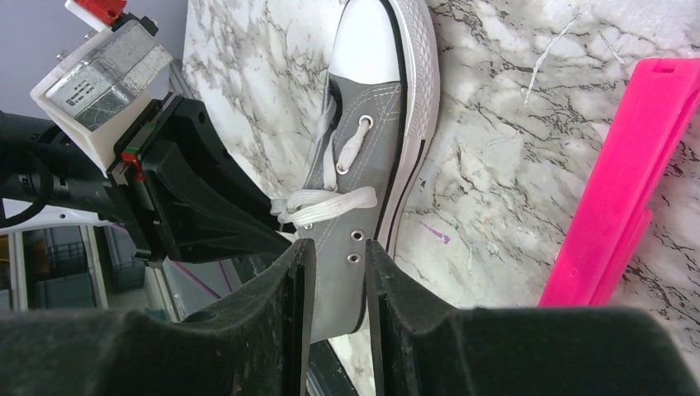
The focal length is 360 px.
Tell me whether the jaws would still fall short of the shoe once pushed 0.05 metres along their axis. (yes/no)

yes

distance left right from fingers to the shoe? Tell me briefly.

Approximately 0.019 metres right.

